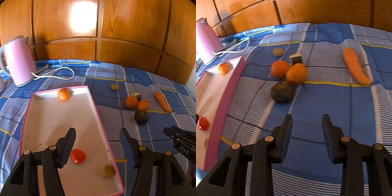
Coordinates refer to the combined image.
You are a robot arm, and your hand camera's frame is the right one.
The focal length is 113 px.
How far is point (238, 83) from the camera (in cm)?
24.6
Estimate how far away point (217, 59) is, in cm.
42.0
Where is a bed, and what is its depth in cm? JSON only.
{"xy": [391, 105], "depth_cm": 14.9}
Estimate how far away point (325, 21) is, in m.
0.405
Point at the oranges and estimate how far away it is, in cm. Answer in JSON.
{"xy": [289, 71], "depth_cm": 20.3}
